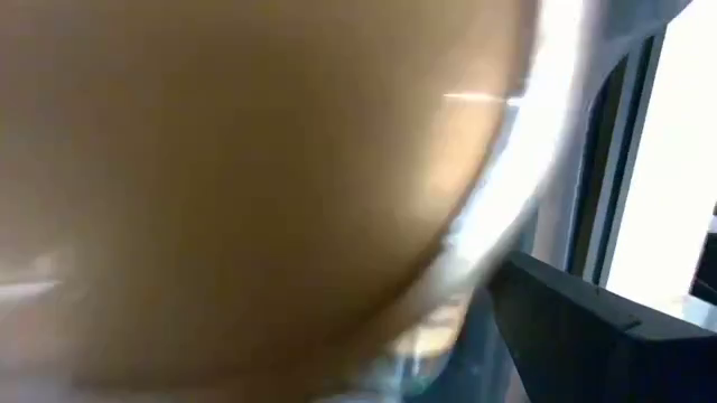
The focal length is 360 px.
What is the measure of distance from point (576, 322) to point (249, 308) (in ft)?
0.210

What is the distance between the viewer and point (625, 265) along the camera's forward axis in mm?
202

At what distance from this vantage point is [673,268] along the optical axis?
21.7 cm

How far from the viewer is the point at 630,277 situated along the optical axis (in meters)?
0.206

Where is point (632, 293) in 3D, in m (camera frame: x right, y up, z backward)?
(0.160, -0.055, -0.210)

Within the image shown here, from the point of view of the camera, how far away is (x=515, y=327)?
88 mm

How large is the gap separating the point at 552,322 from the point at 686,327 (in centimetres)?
2.1

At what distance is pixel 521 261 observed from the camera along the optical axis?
0.297 ft

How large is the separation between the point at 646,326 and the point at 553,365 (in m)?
0.020

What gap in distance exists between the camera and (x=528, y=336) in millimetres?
83

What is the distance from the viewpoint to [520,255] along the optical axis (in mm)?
94

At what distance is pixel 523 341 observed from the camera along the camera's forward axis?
0.279 feet

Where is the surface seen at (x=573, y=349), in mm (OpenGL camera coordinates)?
(41, -29, -69)

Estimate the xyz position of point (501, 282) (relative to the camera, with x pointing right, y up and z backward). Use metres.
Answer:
(0.037, -0.022, -0.094)

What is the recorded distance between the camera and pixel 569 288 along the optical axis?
76 millimetres

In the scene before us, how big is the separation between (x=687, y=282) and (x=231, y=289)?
0.906 feet
